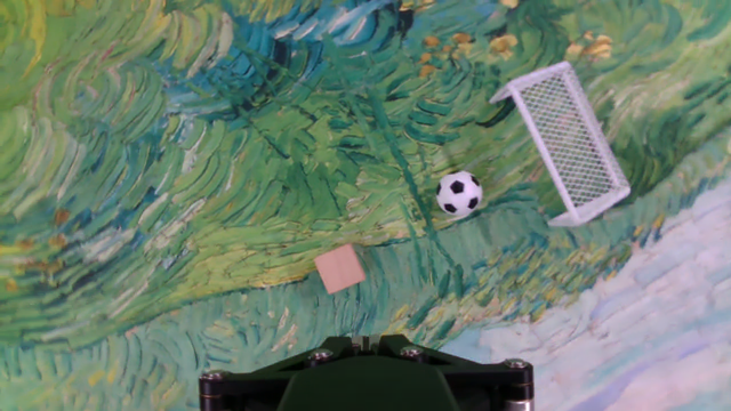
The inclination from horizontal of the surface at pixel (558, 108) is 3 degrees.
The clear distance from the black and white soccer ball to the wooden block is 7.5 centimetres.
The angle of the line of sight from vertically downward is 2 degrees.
